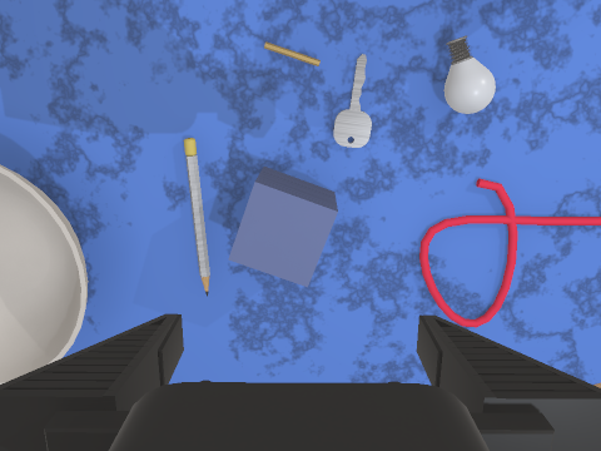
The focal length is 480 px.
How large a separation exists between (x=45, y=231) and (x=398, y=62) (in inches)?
9.64

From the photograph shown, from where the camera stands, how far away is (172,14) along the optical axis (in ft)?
0.900

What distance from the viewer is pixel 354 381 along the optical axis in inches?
13.46

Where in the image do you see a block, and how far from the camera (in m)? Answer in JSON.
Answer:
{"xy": [284, 227], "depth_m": 0.260}

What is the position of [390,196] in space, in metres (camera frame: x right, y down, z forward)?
(0.057, -0.018, 0.301)

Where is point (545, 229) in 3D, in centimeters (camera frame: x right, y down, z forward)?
(15.6, 0.3, 30.5)

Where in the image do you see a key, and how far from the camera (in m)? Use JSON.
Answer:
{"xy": [353, 115], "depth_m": 0.284}

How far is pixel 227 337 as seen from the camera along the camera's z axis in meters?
0.335

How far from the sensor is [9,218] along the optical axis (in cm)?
30.9

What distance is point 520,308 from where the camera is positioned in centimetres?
32.1

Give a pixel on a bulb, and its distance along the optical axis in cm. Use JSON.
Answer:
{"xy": [467, 80], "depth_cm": 25.6}

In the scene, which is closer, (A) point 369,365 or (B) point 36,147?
(B) point 36,147

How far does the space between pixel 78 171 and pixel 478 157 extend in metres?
0.250

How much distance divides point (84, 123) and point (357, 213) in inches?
6.99

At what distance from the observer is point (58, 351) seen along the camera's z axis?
0.958ft

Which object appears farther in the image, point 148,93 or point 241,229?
point 148,93

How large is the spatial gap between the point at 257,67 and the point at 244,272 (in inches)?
5.14

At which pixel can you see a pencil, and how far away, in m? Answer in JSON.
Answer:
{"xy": [197, 211], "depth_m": 0.301}

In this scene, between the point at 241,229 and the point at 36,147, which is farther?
the point at 36,147

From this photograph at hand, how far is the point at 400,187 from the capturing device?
0.300m

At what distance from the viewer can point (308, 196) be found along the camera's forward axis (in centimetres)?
26.6
